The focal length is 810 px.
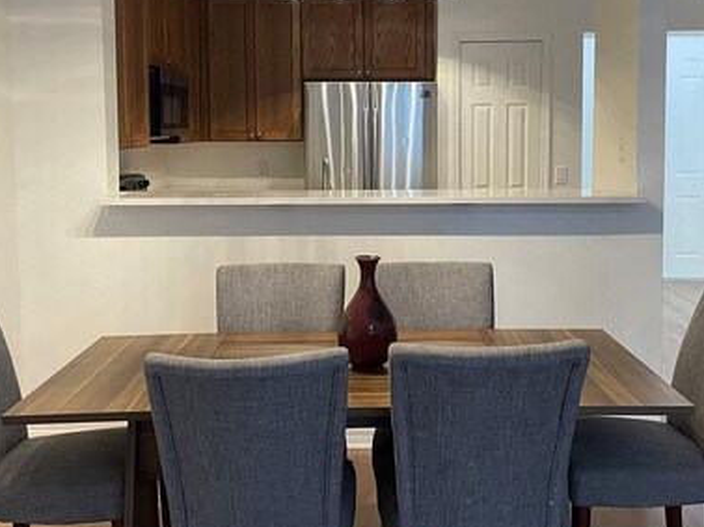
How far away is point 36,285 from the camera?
11.5ft

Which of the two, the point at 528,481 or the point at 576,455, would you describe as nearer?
the point at 528,481

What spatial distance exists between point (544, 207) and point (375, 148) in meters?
1.95

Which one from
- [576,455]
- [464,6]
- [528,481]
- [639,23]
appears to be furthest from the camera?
[464,6]

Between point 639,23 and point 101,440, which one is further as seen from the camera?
point 639,23

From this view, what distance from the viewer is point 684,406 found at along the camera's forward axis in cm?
196

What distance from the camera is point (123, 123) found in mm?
3902

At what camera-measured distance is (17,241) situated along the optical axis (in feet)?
11.4

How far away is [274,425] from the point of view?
179 centimetres

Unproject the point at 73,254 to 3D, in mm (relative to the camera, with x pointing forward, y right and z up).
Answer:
(3478, -1181, 44)

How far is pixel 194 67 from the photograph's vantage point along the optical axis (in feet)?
17.9

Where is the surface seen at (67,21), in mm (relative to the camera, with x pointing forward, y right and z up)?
(3330, -1182, 1009)

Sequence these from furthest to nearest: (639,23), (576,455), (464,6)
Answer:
(464,6) > (639,23) > (576,455)

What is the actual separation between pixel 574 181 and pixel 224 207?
8.76ft

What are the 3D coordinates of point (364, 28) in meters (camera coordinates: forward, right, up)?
(5.37, 0.08, 1.59)

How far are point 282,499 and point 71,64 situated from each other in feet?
7.39

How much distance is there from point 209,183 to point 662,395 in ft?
14.2

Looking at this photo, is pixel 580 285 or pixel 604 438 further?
pixel 580 285

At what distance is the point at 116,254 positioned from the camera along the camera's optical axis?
3.49 m

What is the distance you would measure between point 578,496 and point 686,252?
5.51 metres

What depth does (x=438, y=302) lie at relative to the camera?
2.82 m

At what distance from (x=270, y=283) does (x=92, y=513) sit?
0.94m

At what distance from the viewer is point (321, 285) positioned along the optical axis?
2.82 m
